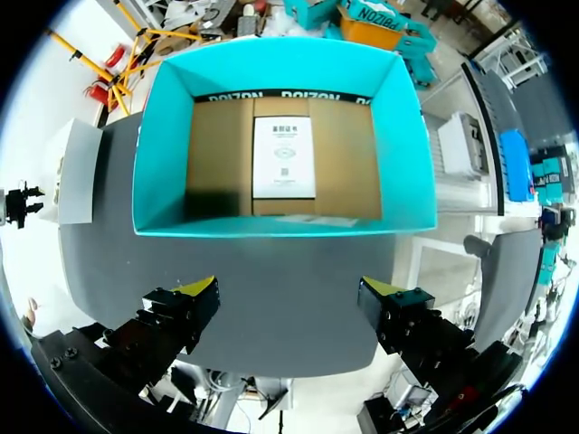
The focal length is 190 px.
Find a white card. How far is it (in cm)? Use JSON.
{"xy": [283, 158], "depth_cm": 34.6}
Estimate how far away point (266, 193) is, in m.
0.346
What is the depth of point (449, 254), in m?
1.024
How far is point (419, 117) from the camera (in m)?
0.201
